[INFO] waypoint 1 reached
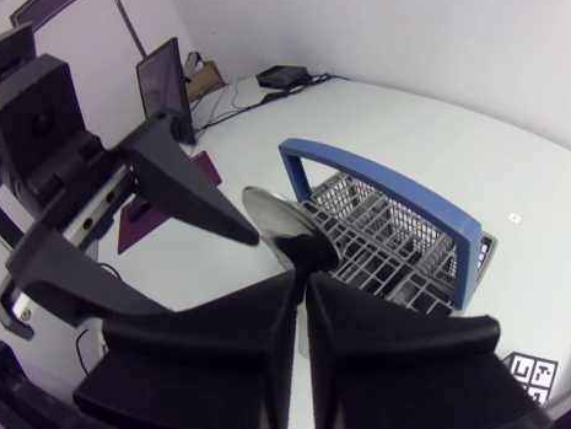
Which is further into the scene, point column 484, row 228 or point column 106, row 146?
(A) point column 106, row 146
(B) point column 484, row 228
A
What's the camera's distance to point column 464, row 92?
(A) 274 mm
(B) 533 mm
B
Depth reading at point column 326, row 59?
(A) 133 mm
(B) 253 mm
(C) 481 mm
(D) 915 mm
D
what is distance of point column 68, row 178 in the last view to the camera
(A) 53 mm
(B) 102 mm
B
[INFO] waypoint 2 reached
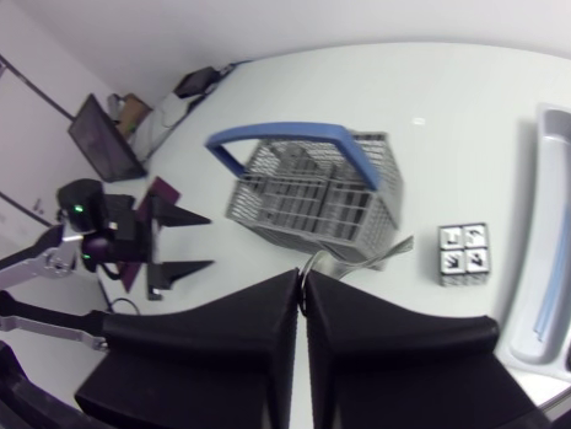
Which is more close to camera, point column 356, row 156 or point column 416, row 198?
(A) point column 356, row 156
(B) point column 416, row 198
A
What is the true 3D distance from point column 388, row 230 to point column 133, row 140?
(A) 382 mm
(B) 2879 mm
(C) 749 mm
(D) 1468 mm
D
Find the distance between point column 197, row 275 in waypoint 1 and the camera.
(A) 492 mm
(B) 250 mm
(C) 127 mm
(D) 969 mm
A
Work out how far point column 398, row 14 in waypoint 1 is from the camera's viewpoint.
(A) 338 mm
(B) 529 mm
B
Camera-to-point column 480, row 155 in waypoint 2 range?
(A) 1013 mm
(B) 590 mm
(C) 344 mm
C
